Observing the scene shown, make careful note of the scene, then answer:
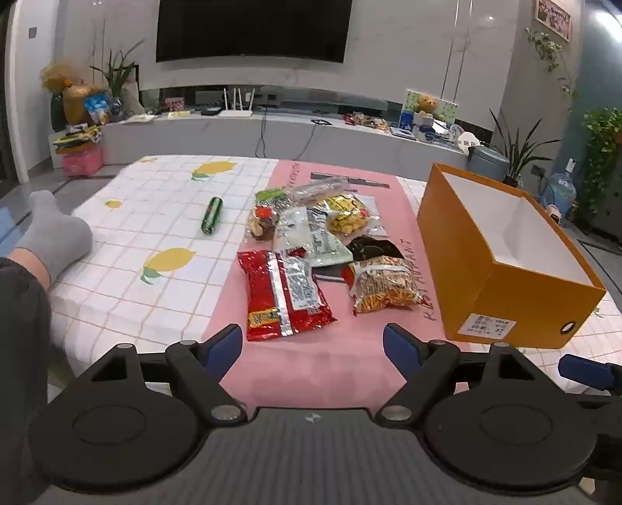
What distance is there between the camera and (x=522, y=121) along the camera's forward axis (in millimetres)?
1566

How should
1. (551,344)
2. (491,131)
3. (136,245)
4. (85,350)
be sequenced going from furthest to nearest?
(491,131) > (136,245) > (551,344) > (85,350)

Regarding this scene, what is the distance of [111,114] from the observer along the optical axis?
147.5 centimetres

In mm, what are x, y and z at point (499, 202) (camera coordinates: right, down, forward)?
(361, -111, 474)

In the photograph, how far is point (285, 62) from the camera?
4.856ft

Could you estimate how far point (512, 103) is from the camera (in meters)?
1.496

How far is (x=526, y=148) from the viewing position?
58.48 inches

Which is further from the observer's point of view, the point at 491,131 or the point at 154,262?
the point at 491,131

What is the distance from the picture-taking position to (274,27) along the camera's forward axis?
50.00 inches

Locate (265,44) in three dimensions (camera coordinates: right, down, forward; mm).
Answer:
(-278, -1248, 1341)

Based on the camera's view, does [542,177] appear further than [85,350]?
Yes

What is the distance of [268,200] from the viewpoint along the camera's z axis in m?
0.468

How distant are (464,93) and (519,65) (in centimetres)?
56.1

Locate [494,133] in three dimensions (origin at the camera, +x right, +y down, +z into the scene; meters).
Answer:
(1.312, -0.910, 1.668)

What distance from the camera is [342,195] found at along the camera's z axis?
1.534ft

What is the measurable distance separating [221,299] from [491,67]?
84.95 inches

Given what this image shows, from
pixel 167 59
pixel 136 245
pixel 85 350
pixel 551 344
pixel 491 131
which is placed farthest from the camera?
pixel 491 131

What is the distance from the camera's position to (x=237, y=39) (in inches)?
51.57

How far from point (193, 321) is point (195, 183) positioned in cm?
35.2

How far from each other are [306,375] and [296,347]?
32 millimetres

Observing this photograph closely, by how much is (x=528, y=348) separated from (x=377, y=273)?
240 millimetres

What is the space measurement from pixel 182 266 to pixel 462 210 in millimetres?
360
